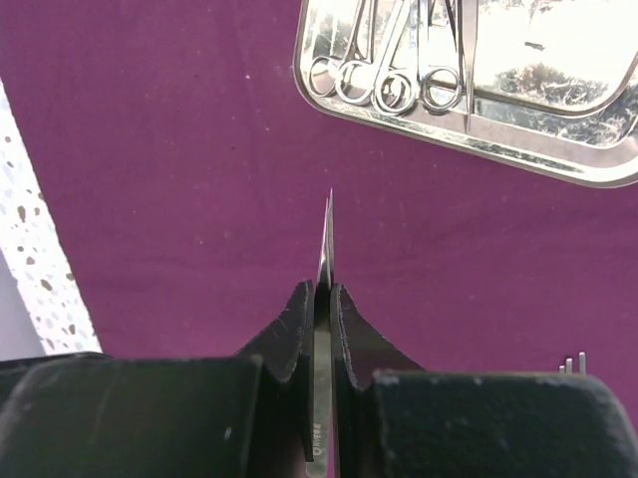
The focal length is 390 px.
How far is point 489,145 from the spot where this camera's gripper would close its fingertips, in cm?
18.2

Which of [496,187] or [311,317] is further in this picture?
[496,187]

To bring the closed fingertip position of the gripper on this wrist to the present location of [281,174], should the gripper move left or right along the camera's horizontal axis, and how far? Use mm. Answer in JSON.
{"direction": "left", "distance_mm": 37}

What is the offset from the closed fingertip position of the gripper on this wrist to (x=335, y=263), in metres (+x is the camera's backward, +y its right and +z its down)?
(-0.193, 0.009, -0.002)

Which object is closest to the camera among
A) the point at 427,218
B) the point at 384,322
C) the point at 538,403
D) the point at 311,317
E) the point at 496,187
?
the point at 538,403

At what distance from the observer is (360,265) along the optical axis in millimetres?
334

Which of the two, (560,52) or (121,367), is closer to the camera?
(121,367)

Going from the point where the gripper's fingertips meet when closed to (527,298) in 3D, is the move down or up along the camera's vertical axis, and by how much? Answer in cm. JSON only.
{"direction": "down", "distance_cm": 2.2}

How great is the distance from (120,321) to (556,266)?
48.1cm

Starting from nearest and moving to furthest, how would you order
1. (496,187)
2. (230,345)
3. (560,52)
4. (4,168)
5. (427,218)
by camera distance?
(560,52) < (496,187) < (427,218) < (230,345) < (4,168)

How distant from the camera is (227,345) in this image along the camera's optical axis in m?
0.431

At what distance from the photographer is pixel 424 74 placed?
26.3cm

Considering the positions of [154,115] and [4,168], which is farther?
[4,168]

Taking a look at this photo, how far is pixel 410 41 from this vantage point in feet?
0.848

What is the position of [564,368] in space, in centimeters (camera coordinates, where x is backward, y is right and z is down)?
(-3.3, 2.0, 1.1)

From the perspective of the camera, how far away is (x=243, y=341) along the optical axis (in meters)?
0.420

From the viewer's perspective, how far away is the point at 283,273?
1.206ft

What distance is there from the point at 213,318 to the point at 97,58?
277 millimetres

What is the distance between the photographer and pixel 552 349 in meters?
0.298

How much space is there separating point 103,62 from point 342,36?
237 mm

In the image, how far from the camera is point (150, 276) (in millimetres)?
439

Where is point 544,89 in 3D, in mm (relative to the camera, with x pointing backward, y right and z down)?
(-242, 136, -98)

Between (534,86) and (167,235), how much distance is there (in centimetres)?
35.0

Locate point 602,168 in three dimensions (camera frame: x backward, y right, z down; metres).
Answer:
(-0.244, 0.174, -0.048)

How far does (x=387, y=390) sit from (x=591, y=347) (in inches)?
12.76

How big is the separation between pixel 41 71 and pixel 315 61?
0.304 m

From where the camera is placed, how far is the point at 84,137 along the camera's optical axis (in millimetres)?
403
